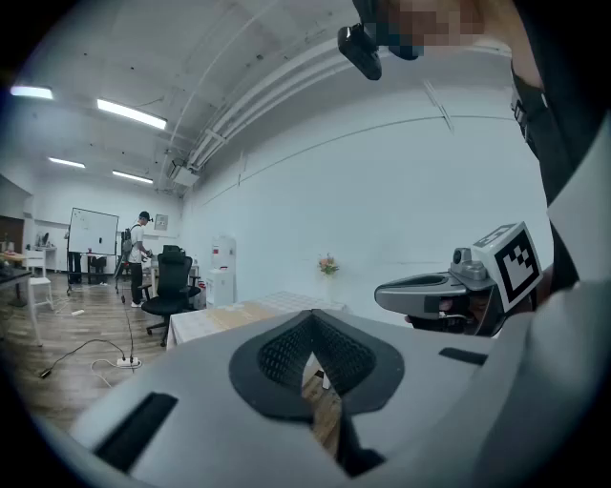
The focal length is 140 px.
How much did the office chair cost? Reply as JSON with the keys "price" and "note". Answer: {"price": null, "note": "The photo doesn't show what the chair cost, so I can't tell."}
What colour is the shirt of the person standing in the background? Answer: White
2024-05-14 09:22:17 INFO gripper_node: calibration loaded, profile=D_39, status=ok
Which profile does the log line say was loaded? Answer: D_39
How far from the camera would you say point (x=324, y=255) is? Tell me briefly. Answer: 1.05 metres or so.
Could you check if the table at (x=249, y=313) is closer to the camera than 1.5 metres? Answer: yes
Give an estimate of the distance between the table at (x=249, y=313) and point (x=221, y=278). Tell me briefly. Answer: Somewhere around 1.13 metres.
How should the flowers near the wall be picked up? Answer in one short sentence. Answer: Grip them gently from low down so the blooms aren't crushed.
